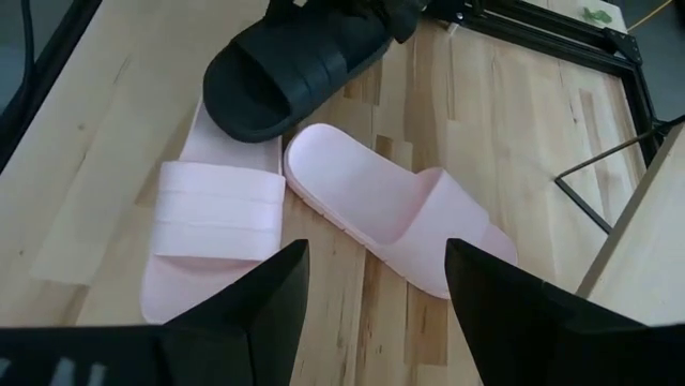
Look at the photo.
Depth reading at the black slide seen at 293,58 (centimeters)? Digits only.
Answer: 29.8
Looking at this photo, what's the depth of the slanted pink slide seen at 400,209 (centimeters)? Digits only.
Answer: 32.1
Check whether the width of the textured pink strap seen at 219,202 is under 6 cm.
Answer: no
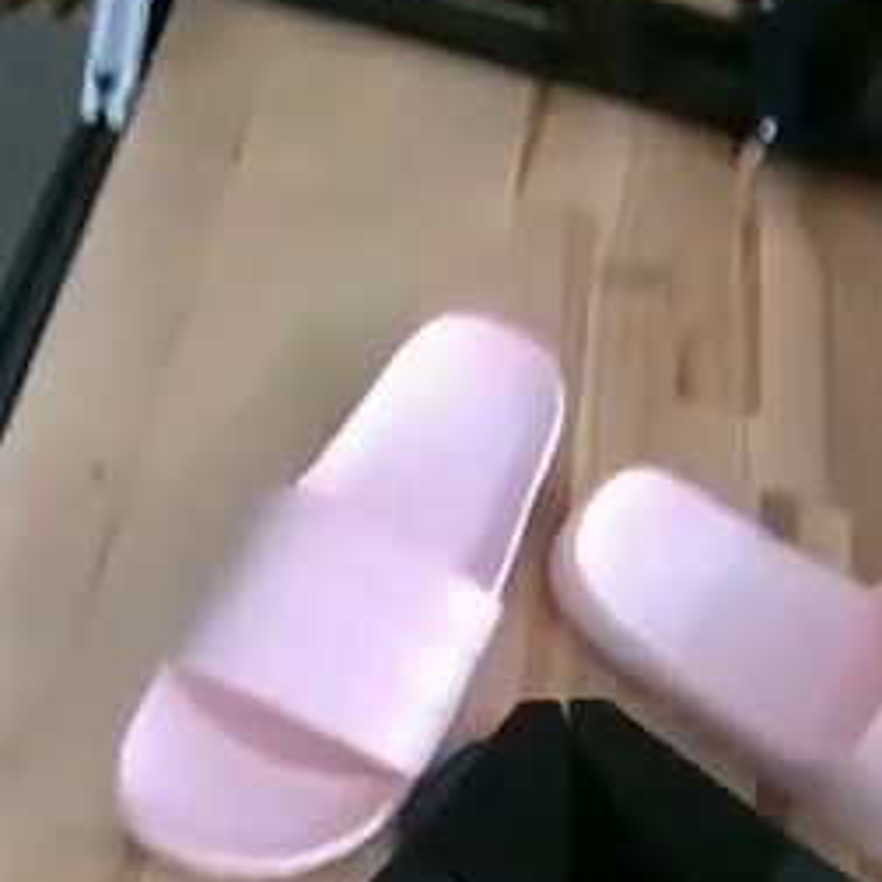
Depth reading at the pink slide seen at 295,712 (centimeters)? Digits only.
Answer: 36.7
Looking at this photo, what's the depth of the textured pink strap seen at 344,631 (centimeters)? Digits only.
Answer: 37.3
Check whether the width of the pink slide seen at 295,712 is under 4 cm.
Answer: no
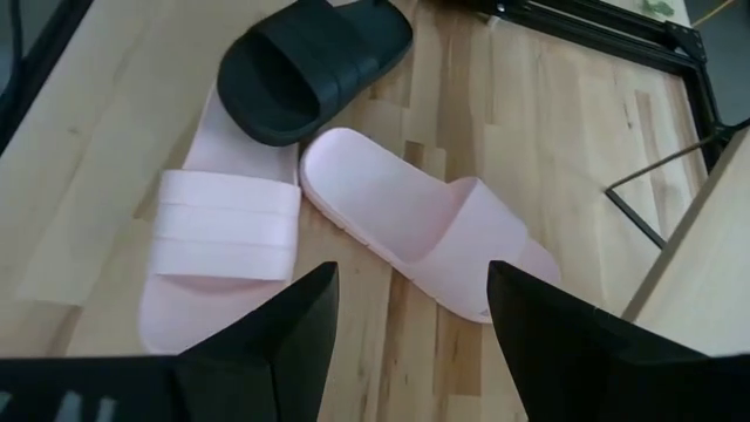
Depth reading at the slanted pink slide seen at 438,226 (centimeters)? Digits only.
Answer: 30.3
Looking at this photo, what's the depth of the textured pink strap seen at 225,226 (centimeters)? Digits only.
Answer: 26.3
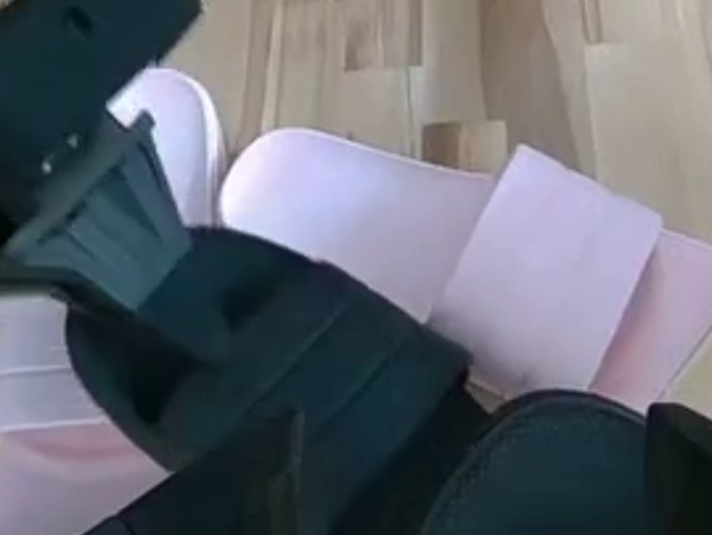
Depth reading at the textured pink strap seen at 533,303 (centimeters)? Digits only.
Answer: 34.3
